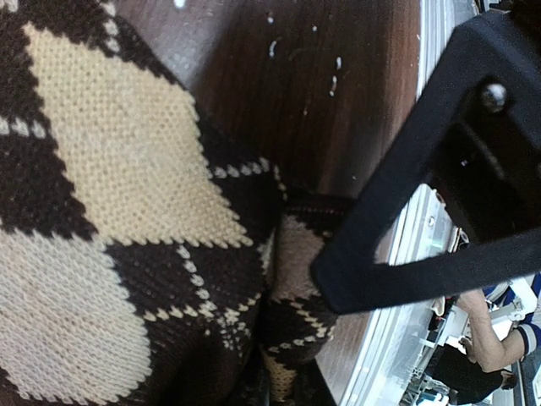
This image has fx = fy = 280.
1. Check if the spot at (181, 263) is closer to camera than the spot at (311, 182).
yes
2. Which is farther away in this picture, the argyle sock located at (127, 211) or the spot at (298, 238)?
spot at (298, 238)
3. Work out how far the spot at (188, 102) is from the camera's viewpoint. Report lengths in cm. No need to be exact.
5
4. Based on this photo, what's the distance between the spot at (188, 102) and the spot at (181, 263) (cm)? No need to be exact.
3
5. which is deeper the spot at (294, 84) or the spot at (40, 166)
spot at (294, 84)
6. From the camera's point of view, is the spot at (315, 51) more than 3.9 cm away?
yes
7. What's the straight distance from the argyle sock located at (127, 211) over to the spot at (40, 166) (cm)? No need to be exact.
2
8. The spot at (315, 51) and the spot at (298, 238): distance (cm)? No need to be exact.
6
